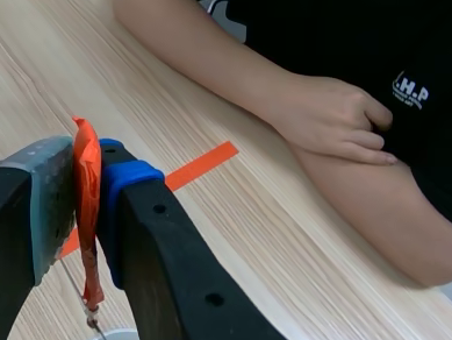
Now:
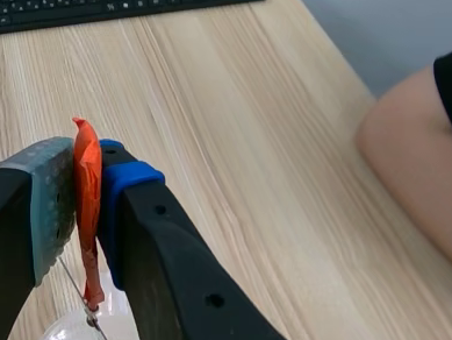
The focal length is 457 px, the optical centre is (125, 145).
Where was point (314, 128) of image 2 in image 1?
[84, 11]
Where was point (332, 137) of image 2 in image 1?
[98, 15]
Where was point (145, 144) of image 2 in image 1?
out of view
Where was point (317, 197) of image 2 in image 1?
[89, 54]
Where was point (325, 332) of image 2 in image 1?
[101, 133]
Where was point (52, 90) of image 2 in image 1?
out of view
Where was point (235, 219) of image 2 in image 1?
[29, 79]
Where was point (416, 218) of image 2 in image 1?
[156, 51]
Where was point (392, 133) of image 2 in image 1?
out of view
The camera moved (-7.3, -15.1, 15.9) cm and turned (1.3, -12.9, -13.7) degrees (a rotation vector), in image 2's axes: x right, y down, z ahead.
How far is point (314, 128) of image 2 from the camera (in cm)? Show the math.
Same point in image 1: (84, 11)
Lens distortion: small
Without the rotation = (84, 11) rotated by (-1.3, 12.9, 13.7) degrees = (218, 27)
Parallax in y = 27 - 128 = -101 px
Pixels from centre = 27 - 145 = -118 px
Depth = (focal length * move down - pixels from centre * move ahead) / parallax = (457 * (-15.1) - (-118) * 15.9) / (-101) = (-6900.7 - (-1876.2)) / (-101) = -5024.5 / (-101) = 49.7 cm
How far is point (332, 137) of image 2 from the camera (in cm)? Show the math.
Same point in image 1: (98, 15)
Lens distortion: small
Without the rotation = (98, 15) rotated by (-1.3, 12.9, 13.7) degrees = (232, 33)
Parallax in y = 33 - 137 = -104 px
Pixels from centre = 33 - 145 = -112 px
Depth = (focal length * move down - pixels from centre * move ahead) / parallax = (457 * (-15.1) - (-112) * 15.9) / (-104) = (-6900.7 - (-1780.8)) / (-104) = -5119.9 / (-104) = 49.2 cm
